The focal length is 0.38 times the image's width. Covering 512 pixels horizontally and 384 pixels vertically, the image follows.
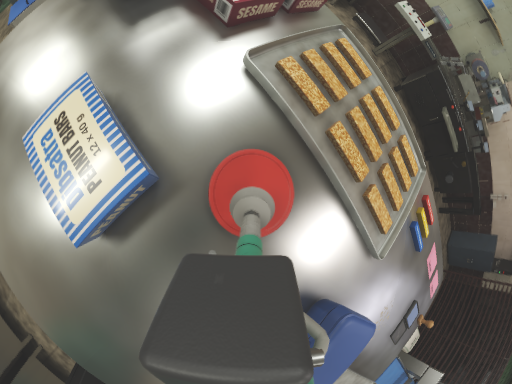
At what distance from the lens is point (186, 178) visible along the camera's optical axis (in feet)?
0.698

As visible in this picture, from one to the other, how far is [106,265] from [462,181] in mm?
3253

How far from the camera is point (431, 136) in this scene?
1.679 m

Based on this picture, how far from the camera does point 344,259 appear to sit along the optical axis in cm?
28.9

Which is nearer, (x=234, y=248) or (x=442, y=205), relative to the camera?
(x=234, y=248)

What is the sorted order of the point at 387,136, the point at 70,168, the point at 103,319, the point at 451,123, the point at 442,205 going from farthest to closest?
1. the point at 442,205
2. the point at 451,123
3. the point at 387,136
4. the point at 103,319
5. the point at 70,168

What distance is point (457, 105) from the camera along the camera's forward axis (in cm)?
113.0

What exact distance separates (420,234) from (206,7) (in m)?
0.672

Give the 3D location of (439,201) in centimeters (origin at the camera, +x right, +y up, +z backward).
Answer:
(301.3, -15.6, -216.6)

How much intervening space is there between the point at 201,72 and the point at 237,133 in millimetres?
100

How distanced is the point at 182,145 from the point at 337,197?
0.233 metres

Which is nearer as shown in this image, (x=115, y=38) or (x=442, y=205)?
(x=115, y=38)

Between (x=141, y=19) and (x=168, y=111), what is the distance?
0.193m

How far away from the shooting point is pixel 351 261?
29.5 cm

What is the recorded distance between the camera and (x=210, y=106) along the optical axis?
22.1 cm

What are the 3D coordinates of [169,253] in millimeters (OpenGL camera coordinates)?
(-102, -72, -205)

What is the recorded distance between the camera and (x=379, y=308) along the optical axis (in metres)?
0.337

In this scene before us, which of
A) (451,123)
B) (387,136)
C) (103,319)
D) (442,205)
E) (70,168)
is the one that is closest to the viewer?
(70,168)

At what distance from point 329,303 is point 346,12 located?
307.0cm

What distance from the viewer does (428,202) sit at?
1.244 feet

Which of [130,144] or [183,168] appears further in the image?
[183,168]

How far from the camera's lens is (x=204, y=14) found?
0.701 ft

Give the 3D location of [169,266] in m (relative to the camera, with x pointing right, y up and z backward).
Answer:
(-0.103, -0.089, -0.204)
